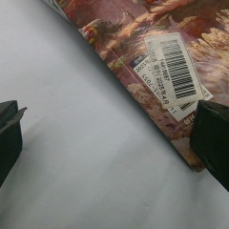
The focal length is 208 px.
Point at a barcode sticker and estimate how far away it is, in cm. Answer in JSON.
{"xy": [176, 70], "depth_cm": 11.9}
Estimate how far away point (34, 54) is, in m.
0.136
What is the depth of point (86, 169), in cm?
10.4
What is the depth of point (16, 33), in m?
0.143
